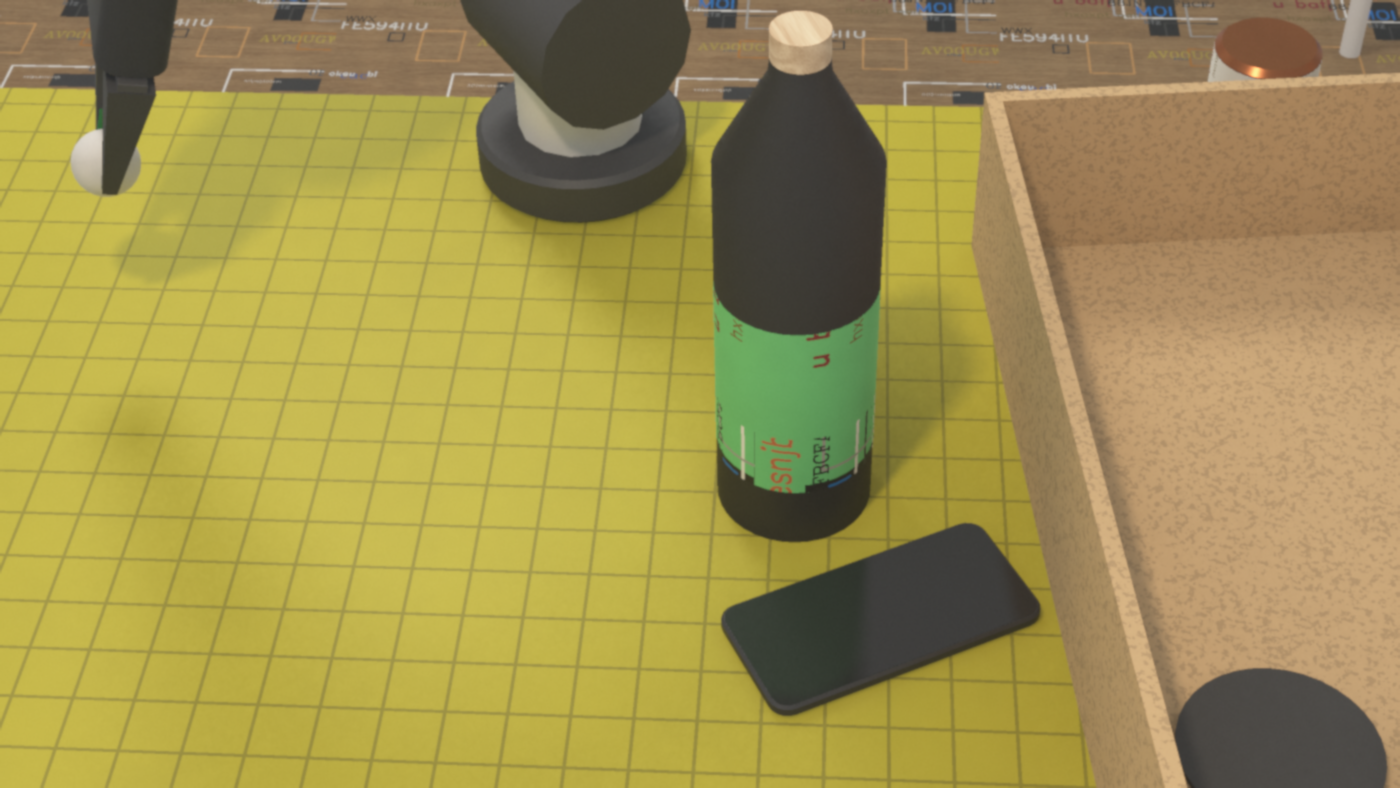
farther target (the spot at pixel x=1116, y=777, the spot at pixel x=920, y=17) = The spot at pixel x=920, y=17.
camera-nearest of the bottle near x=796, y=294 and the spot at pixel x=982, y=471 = The bottle near x=796, y=294.
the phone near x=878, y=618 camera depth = 1.14 metres.
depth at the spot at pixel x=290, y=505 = 1.22 metres.
